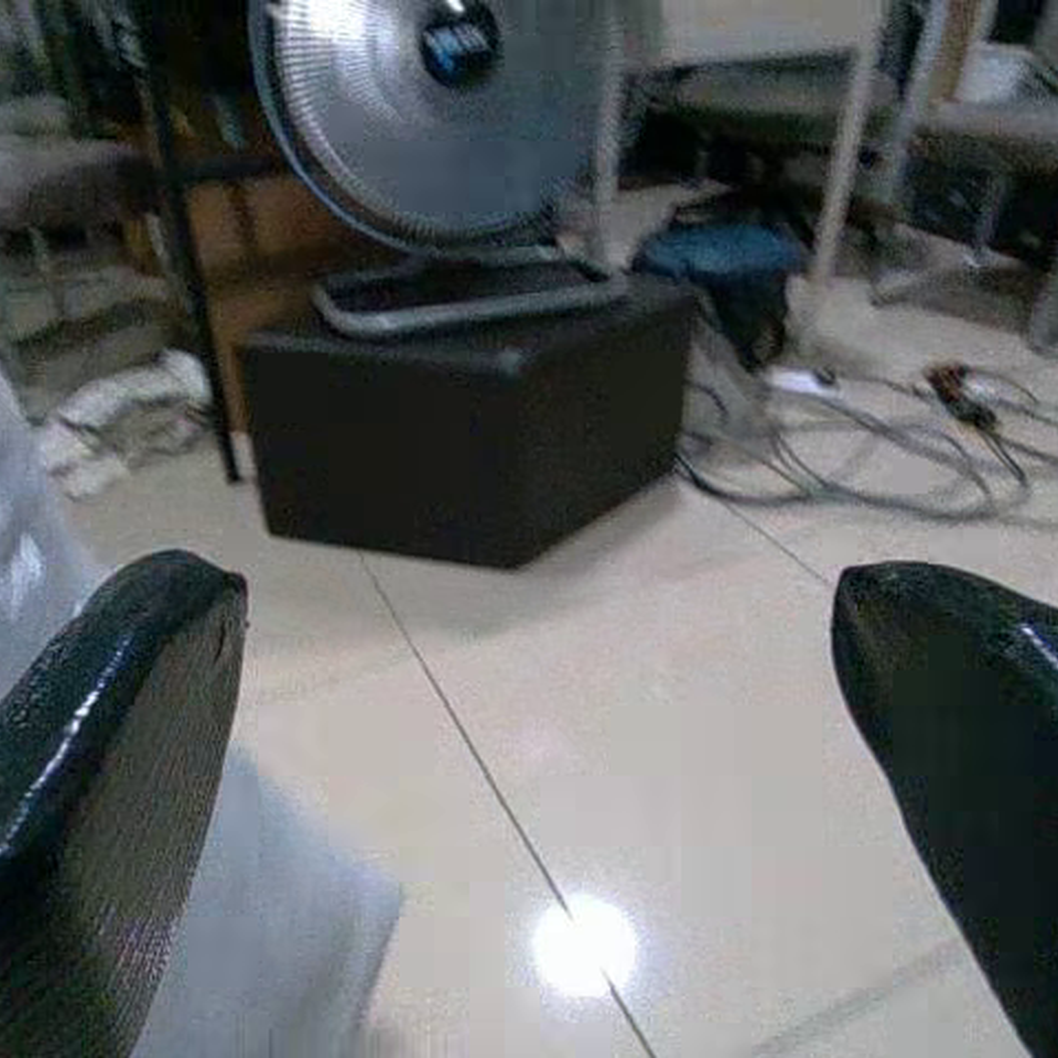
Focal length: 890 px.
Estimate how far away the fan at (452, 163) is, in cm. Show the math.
Actual size ≈ 33.6 cm
Opposite edges: (296, 169), (591, 159)
Size in pixels = √((591 - 296)² + (169 - 159)²) = 295 px
Distance from the camera = focal length · actual size / size in pixels = 890 · 33.6 / 295 = 101.4 cm
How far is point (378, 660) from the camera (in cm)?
100.1
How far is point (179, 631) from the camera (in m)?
0.080
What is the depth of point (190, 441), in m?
1.418
